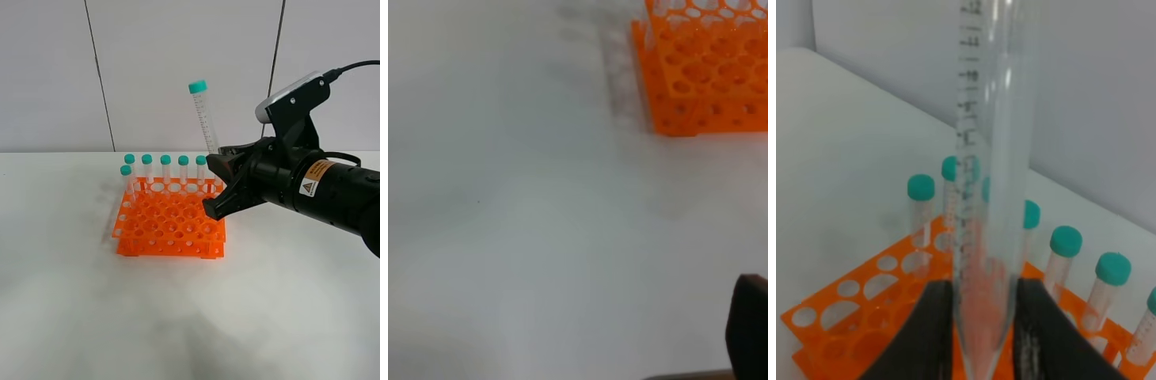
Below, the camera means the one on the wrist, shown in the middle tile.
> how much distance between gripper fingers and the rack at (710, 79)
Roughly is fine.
roughly 36 centimetres
